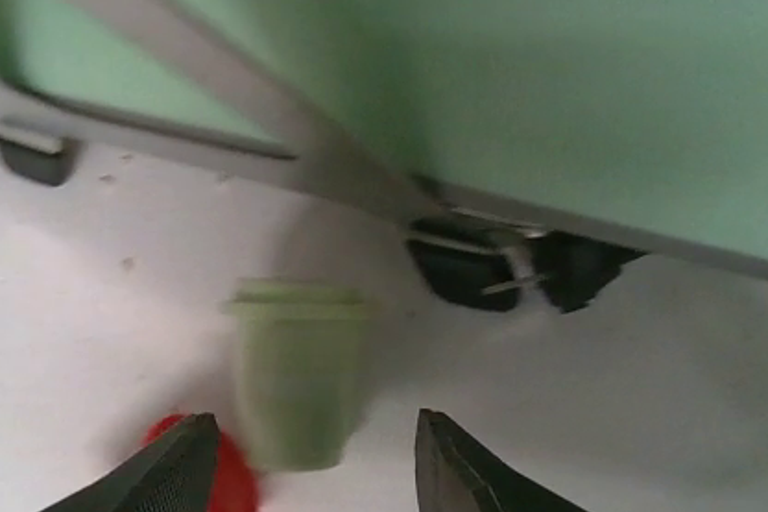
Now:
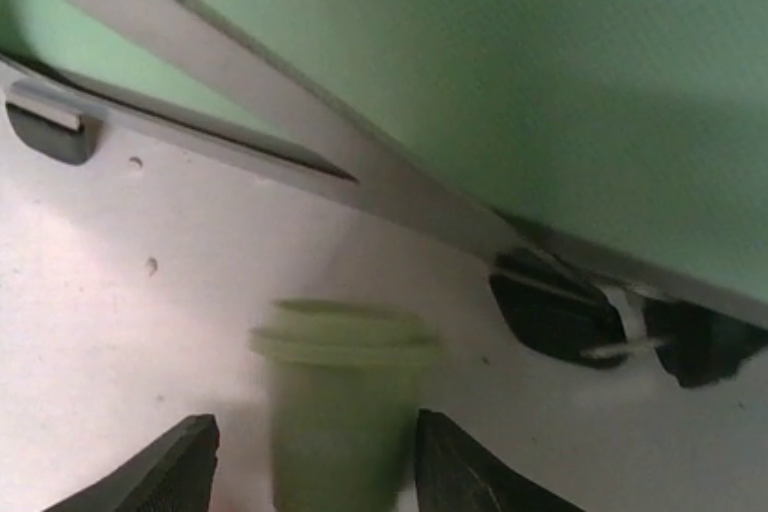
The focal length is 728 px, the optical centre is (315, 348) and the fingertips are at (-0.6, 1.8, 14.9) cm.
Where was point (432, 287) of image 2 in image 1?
[364, 256]
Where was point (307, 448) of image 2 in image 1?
[275, 393]
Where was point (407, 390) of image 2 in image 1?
[354, 340]
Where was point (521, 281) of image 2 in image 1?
[432, 242]
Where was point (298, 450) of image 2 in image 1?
[268, 395]
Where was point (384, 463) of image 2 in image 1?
[341, 400]
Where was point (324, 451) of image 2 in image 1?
[289, 395]
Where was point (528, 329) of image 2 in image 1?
[441, 283]
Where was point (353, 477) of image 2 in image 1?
[315, 415]
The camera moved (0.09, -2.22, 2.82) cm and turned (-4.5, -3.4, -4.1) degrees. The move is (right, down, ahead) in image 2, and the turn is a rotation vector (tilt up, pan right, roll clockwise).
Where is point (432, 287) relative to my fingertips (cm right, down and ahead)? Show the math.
Same point in image 1: (364, 256)
Lens distortion: small
Corrected for the turn = (364, 256) rotated by (4.5, 3.4, 4.1) degrees = (417, 202)
Disparity in y = 202 - 287 = -85 px
Pixels from centre = 202 - 348 = -146 px
Depth = (focal length * move down - pixels from centre * move ahead) / disparity = (728 * (-2.22) - (-146) * 2.82) / (-85) = (-1616.16 - (-411.72)) / (-85) = -1204.44 / (-85) = 14.2 cm
Right of the camera = (x - centre x) * depth / focal length = (432 - 315) * 14.2 / 728 = 2.3 cm
Down from the camera = (y - centre y) * depth / focal length = (287 - 348) * 14.2 / 728 = -1.2 cm
Offset = (right, down, depth) - fingertips = (2.3, -1.2, 14.2) - (-0.6, 1.8, 14.9) = (2.9, -3.0, -0.7) cm
Between the fingers? no
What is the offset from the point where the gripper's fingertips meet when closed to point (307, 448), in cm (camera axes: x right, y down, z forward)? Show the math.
Same point in image 1: (275, 393)
Lens distortion: small
Corrected for the turn = (275, 393) rotated by (4.5, 3.4, 4.1) degrees = (317, 334)
Disparity in y = 334 - 448 = -114 px
Pixels from centre = 334 - 348 = -14 px
Depth = (focal length * move down - pixels from centre * move ahead) / disparity = (728 * (-2.22) - (-14) * 2.82) / (-114) = (-1616.16 - (-39.48)) / (-114) = -1576.68 / (-114) = 13.8 cm
Right of the camera = (x - centre x) * depth / focal length = (307 - 315) * 13.8 / 728 = -0.2 cm
Down from the camera = (y - centre y) * depth / focal length = (448 - 348) * 13.8 / 728 = 1.9 cm
Offset = (right, down, depth) - fingertips = (-0.2, 1.9, 13.8) - (-0.6, 1.8, 14.9) = (0.4, 0.1, -1.1) cm
Between the fingers? yes
